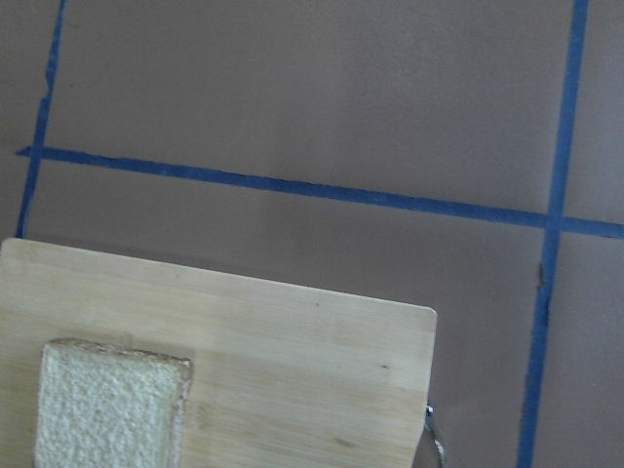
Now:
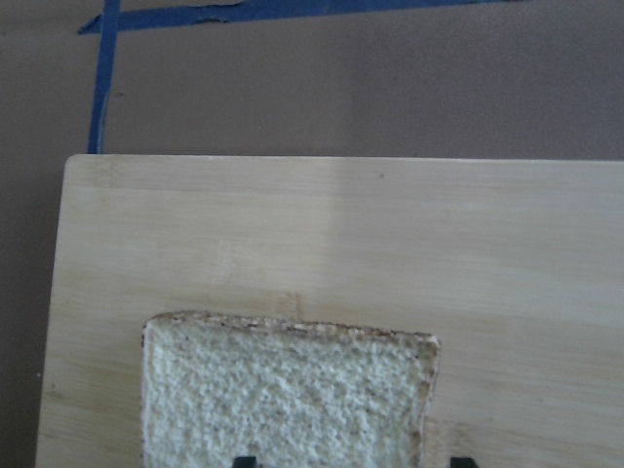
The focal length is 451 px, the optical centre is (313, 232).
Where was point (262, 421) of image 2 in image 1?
[103, 399]
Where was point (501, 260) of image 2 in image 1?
[228, 325]
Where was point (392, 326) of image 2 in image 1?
[174, 354]
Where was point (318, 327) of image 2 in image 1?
[134, 353]
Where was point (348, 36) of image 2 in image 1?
[175, 191]
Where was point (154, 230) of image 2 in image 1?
[53, 290]
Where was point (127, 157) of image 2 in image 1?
[40, 245]
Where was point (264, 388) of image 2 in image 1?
[105, 382]
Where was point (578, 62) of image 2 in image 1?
[282, 227]
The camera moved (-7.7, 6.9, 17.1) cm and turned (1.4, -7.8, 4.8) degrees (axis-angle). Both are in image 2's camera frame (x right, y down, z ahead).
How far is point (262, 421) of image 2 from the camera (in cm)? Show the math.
Match in image 1: (103, 399)
Lens distortion: small
Corrected for the turn = (103, 399) rotated by (-1.4, 7.8, -4.8) degrees = (186, 417)
Parallax in x = 186 - 262 = -76 px
Pixels from centre = 186 - 313 = -127 px
Depth = (focal length * move right - pixels from centre * move ahead) / parallax = (451 * (-7.7) - (-127) * 17.1) / (-76) = (-3472.7 - (-2171.7)) / (-76) = -1301 / (-76) = 17.1 cm
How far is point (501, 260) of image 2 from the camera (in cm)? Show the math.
Match in image 1: (228, 325)
Lens distortion: small
Corrected for the turn = (228, 325) rotated by (-1.4, 7.8, -4.8) degrees = (298, 339)
Parallax in x = 298 - 501 = -203 px
Pixels from centre = 298 - 313 = -15 px
Depth = (focal length * move right - pixels from centre * move ahead) / parallax = (451 * (-7.7) - (-15) * 17.1) / (-203) = (-3472.7 - (-256.5)) / (-203) = -3216.2 / (-203) = 15.8 cm
